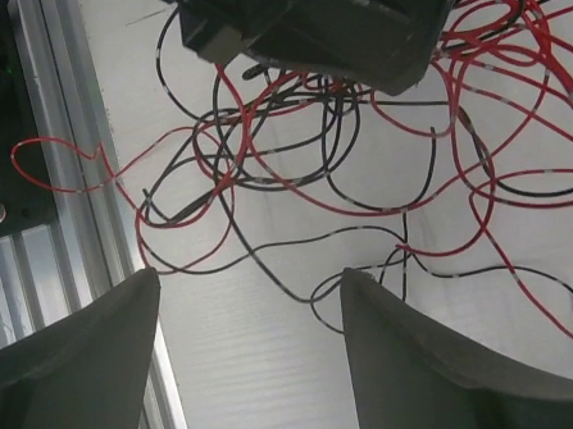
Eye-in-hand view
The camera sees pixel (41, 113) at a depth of 29 centimeters.
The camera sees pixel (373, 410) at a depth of 11 centimeters.
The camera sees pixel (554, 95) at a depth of 24 centimeters.
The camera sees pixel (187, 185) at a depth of 28 centimeters.
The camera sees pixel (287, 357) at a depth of 27 centimeters.
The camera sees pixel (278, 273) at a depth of 27 centimeters.
